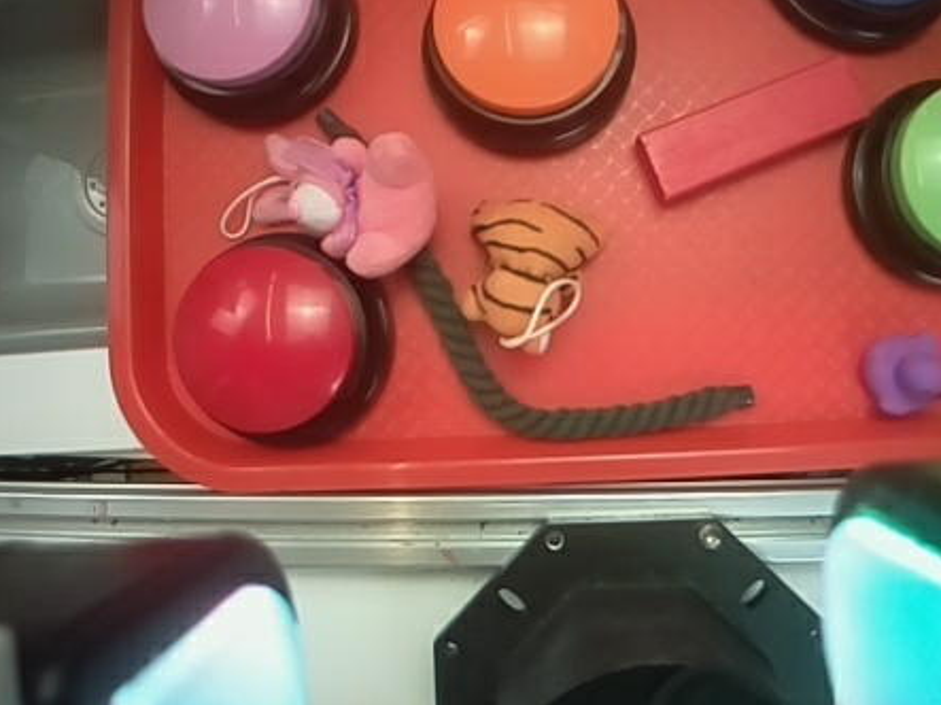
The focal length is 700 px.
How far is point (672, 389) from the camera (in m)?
0.292
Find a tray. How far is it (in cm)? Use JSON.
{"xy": [774, 296], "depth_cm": 29.4}
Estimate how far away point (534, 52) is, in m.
0.265
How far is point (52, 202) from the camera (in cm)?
29.7
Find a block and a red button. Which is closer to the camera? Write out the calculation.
Block: at (750, 130), depth: about 28.5 cm
Red button: at (270, 340), depth: about 25.3 cm
Compare the depths: 25.3 < 28.5
Answer: red button
